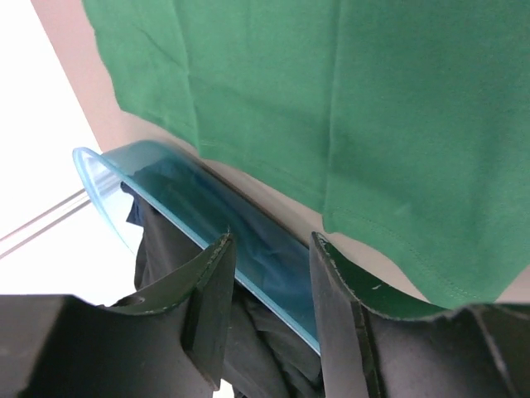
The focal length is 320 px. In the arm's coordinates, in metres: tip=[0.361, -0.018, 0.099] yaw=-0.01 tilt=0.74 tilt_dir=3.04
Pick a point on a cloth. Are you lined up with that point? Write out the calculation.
Cloth: at (382, 112)
Where the gripper would land, going straight down: (359, 162)
Offset right in the picture ≈ 0.005 m
Offset up in the picture ≈ 0.034 m
Picture right, in the arm's axes = (cos(yaw), sin(yaw)) = (cos(-0.01), sin(-0.01)) = (1.000, -0.010)
Picture up, in the arm's axes = (-sin(yaw), cos(yaw)) = (0.010, 1.000)
Move = offset right * picture right + offset up * picture up = 0.005 * (1.000, -0.010) + 0.034 * (0.010, 1.000) = (0.005, 0.034) m
Target = tip + move = (0.361, -0.018) + (0.005, 0.034) = (0.366, 0.016) m
Length of the move = sqrt(0.005^2 + 0.034^2) = 0.034 m
Lined up (within 0.02 m)? 0.034 >= 0.02, so no
